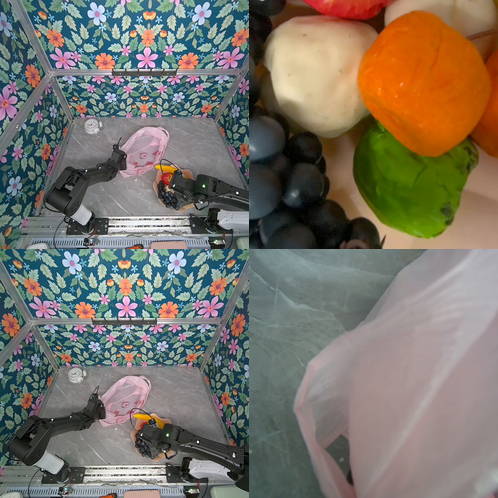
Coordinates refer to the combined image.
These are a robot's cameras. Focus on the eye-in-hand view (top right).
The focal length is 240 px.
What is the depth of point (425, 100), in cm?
8.5
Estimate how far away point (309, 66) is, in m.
0.106
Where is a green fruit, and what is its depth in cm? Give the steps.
Pixel: (409, 180)
Opposite edges: (353, 170), (461, 191)
Apparent span = sqrt((461 - 353)^2 + (191 - 170)^2) = 110 px
Actual span: about 5.6 cm
Distance from the camera = focal length * actual span / apparent span = 240 * 5.6 / 110 = 12.2 cm
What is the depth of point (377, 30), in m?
0.133
